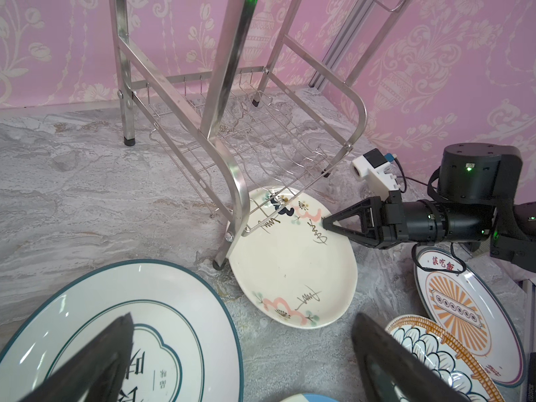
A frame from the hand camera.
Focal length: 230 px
Question: Forward distance along the tool axis, fingertips to the cream floral plate at 292,263?
A) 19.6 cm
B) 10.4 cm
Answer: A) 19.6 cm

Question: The distance from the gripper fingertips to the dish rack at 279,158 is what?
A) 81.2 cm
B) 19.8 cm
C) 40.1 cm
Answer: C) 40.1 cm

Question: Right or left: which way to slide the gripper toward the cream floral plate at 292,263?
A) right
B) left
Answer: A) right

